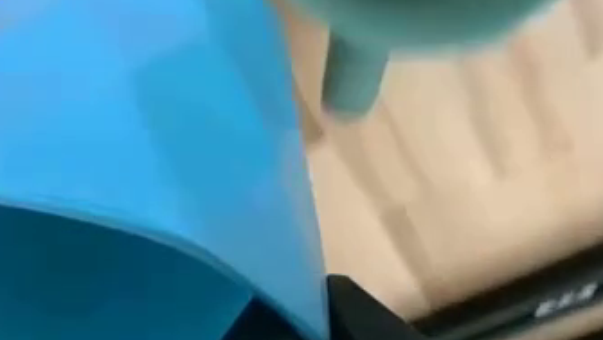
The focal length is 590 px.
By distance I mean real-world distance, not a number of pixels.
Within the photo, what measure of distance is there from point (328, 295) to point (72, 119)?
0.048m

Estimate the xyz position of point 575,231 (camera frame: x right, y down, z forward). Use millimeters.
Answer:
(136, 31, 300)

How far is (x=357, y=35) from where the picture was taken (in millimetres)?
163

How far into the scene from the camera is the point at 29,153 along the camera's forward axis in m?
0.072

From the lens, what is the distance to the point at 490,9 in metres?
0.166

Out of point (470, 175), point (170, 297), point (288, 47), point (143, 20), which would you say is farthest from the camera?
point (470, 175)

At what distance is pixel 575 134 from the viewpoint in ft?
0.907

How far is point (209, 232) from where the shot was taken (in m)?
0.076

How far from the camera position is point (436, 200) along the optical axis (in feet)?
0.955

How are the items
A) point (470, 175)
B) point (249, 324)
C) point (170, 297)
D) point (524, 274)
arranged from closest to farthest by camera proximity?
point (249, 324)
point (170, 297)
point (470, 175)
point (524, 274)

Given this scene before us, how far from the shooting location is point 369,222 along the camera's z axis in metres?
0.296

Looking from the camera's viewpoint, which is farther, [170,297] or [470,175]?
[470,175]

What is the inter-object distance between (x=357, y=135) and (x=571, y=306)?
14.5 cm

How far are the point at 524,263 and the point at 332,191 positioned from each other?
0.109 metres

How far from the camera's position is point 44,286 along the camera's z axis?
12.7 centimetres

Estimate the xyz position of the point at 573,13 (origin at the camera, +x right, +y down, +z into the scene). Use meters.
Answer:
(0.112, -0.065, 0.253)

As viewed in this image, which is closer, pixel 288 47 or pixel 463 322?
pixel 288 47

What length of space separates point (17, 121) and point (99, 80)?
1.5cm

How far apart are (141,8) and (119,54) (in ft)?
0.056

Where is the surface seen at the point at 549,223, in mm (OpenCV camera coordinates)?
(123, 27, 298)

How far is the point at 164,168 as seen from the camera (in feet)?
0.261

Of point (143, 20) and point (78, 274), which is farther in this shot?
point (78, 274)

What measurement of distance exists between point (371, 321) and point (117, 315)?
0.229ft
